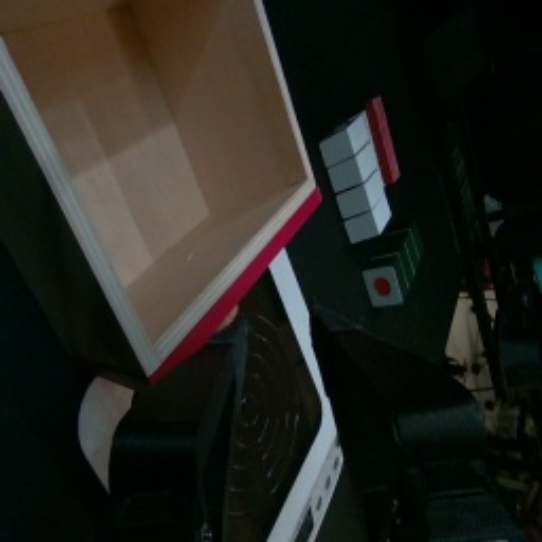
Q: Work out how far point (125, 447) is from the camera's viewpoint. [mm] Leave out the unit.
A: 69
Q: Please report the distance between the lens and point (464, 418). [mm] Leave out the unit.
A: 73
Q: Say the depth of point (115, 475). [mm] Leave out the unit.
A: 68
